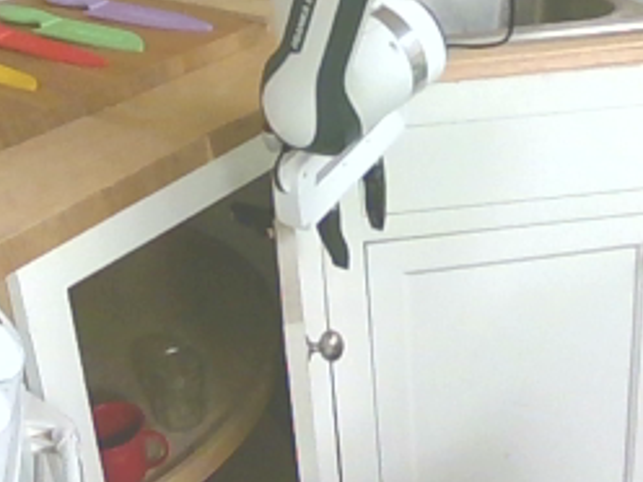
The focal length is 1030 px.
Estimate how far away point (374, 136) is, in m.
1.084
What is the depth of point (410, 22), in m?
0.904
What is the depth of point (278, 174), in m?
0.989
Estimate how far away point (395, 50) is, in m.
0.886
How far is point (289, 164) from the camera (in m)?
0.992
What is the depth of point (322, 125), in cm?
84.9
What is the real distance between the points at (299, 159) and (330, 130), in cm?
14.8
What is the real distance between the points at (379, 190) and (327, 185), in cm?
11.1
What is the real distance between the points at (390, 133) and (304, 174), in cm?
14.7
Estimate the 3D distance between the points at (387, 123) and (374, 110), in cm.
22.8
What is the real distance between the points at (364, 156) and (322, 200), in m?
0.075
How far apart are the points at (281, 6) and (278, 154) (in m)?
0.144
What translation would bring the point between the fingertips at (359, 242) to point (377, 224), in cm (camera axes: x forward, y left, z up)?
1.4, -2.1, 1.8
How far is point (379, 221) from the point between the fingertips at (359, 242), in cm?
3.3
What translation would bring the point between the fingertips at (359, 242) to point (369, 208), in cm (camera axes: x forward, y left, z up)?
0.7, -1.2, 3.7
